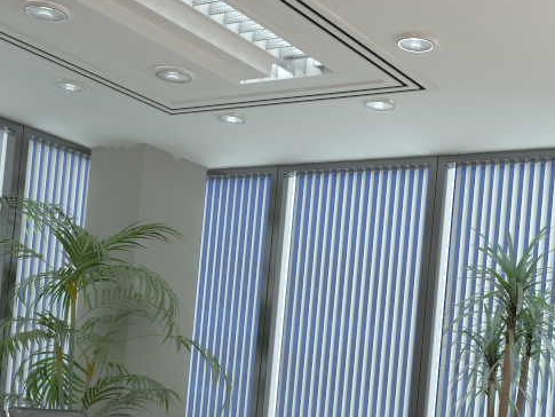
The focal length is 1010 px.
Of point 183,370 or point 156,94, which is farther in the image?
point 183,370

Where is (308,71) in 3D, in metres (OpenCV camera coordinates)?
(0.20, -0.82, 6.44)

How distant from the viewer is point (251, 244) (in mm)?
9007

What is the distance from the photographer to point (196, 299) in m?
9.21

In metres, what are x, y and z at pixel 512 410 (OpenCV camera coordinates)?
(1.62, 1.37, 6.76)

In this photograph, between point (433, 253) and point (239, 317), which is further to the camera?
point (239, 317)

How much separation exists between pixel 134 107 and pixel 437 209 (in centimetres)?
236

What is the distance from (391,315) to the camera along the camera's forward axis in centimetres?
803

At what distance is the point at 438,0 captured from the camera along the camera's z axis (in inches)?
202

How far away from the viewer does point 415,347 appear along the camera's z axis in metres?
7.67

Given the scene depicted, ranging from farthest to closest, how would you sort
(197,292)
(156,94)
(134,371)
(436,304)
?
(197,292) > (134,371) > (436,304) > (156,94)

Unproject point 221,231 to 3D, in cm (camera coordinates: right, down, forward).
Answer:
(-50, 22, 923)

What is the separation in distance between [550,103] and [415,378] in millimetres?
2369

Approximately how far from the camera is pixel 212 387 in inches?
352

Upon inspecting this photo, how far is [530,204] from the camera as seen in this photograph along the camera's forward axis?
756 cm

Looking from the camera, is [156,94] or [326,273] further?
[326,273]

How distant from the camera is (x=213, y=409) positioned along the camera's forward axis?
8.87m

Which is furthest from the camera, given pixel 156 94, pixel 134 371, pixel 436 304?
pixel 134 371

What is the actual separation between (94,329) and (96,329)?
0.08ft

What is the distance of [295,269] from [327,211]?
1.88ft

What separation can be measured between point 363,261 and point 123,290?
1.98 metres

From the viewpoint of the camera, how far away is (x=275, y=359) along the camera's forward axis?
8.55 meters

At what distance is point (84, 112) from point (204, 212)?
182 cm
